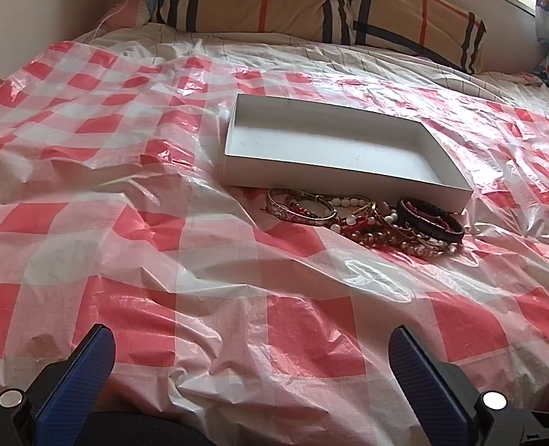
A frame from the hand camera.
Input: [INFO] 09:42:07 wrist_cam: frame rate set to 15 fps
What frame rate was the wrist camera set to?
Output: 15 fps
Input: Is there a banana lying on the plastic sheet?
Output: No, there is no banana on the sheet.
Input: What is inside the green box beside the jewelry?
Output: The box is white, not green, and it looks empty.
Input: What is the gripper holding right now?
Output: Nothing, it's empty.
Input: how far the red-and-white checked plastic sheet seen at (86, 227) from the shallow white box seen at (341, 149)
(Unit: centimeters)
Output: 32.8 centimeters
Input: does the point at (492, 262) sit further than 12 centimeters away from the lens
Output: yes
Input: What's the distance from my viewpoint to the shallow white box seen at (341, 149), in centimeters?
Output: 44.0 centimeters
